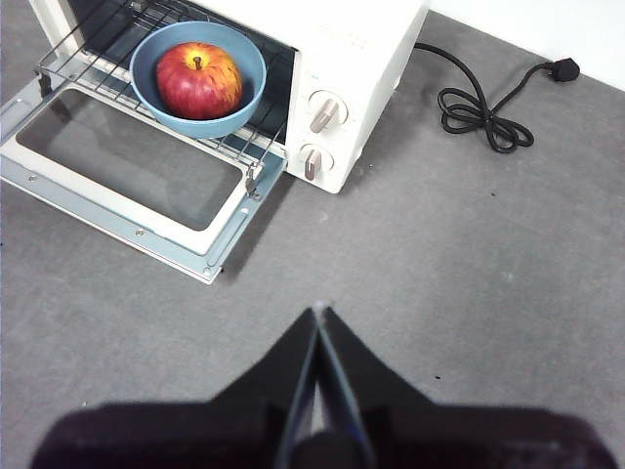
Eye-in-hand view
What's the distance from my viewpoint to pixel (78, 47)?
48.9 cm

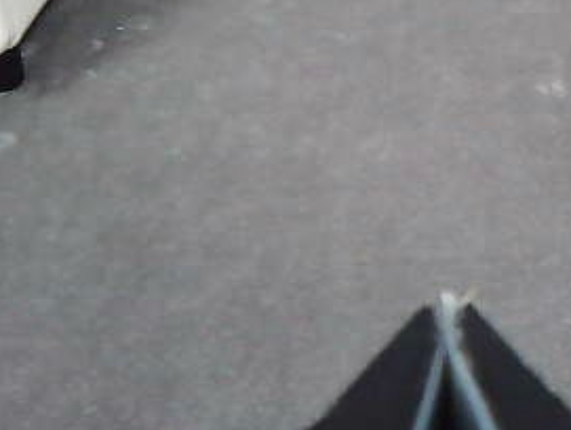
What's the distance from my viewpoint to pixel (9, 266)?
33.6 cm

